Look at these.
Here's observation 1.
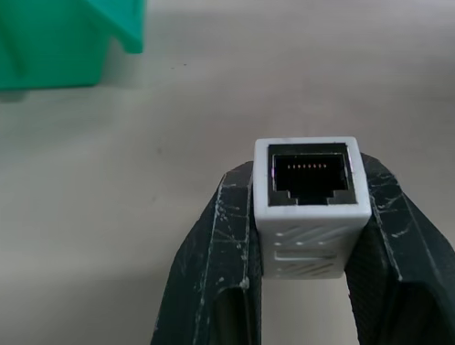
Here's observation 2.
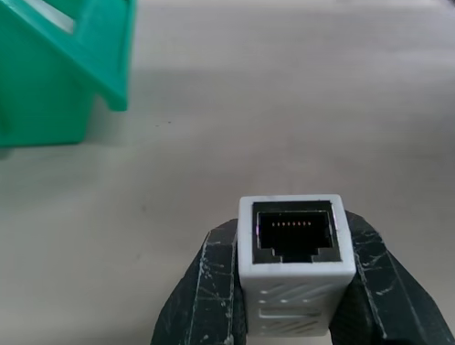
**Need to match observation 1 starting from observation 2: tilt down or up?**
down

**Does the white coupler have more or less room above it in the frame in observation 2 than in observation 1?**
more

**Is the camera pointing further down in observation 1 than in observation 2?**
yes

